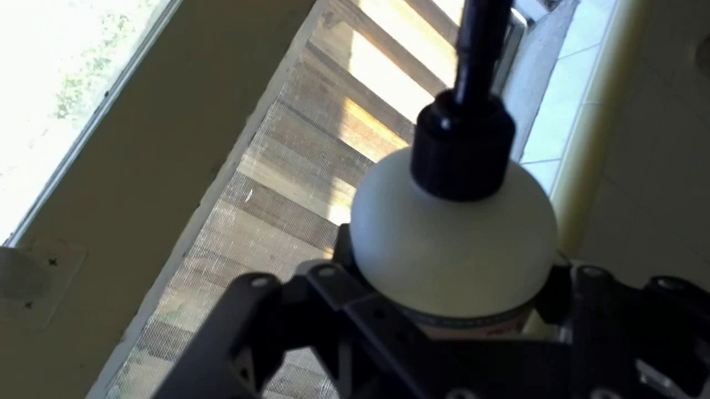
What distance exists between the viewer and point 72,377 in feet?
0.664

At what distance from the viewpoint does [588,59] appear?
1.105 ft

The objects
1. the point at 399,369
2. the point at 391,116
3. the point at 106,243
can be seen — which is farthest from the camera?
the point at 391,116

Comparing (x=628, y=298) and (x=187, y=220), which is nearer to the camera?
(x=628, y=298)

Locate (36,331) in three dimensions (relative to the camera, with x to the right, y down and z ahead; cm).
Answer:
(-15.6, 6.3, 19.8)

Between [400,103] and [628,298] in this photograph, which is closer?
[628,298]

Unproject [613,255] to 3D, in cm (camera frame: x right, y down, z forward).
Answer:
(18.6, 3.9, 29.8)

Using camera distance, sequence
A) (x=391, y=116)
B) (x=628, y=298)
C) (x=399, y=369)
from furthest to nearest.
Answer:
1. (x=391, y=116)
2. (x=628, y=298)
3. (x=399, y=369)

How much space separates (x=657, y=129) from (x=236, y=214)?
353 millimetres

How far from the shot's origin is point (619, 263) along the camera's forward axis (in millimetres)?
301

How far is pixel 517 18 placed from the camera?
527 mm

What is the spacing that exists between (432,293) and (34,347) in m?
0.200

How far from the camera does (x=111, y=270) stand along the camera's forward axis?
21.1cm

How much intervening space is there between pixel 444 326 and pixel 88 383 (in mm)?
189

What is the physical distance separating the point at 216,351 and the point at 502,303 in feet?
0.258

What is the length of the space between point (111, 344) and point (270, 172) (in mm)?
194

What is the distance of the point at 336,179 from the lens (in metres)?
0.405

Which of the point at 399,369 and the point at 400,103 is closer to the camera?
the point at 399,369

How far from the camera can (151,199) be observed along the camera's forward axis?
224 millimetres

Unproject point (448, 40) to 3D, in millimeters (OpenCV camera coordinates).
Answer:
(108, -193, 488)

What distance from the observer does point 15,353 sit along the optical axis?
0.194m

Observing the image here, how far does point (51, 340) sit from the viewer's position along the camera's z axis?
0.200 metres

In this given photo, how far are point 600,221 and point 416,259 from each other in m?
0.233
